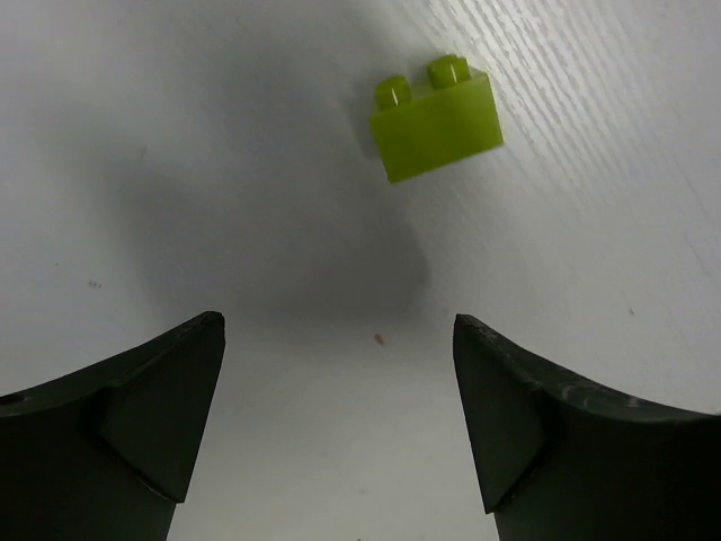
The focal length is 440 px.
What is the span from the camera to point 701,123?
140 mm

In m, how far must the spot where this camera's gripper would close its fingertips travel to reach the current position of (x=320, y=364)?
0.055

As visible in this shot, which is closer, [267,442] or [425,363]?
[425,363]

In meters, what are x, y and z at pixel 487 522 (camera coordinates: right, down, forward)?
(0.077, 0.141, 0.250)

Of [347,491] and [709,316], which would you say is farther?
[347,491]

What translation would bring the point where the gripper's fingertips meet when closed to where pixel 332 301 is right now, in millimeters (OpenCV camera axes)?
(-2, -6, 32)

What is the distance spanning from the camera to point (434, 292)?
17.7 cm

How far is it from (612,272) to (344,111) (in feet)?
0.385

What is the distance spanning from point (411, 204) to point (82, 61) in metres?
0.119

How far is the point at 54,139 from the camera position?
0.508 ft

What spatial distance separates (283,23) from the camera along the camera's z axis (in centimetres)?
13.3

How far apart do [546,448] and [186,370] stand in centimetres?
8.9

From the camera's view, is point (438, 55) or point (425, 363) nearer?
point (438, 55)

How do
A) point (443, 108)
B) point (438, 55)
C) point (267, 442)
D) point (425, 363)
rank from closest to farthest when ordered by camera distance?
point (443, 108)
point (438, 55)
point (425, 363)
point (267, 442)

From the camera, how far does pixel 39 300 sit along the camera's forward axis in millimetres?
190

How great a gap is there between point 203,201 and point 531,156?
117 millimetres

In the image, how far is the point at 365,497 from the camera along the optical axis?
0.801 feet

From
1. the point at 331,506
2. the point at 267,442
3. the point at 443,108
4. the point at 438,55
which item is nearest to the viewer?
the point at 443,108

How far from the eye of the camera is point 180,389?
11.4 cm

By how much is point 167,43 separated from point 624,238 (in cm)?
17.1

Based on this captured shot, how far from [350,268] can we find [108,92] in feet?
0.339

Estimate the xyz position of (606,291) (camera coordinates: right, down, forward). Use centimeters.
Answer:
(10.0, 0.7, 17.2)

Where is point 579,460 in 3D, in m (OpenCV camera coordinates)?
(0.034, 0.028, 0.065)

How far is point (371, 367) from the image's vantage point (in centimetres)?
19.8

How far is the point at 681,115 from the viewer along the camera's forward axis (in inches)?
5.49

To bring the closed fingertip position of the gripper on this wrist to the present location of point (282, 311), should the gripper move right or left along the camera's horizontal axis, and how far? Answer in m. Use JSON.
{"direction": "left", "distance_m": 0.024}

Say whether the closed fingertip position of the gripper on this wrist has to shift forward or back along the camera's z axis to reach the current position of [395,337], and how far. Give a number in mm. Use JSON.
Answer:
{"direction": "forward", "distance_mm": 40}
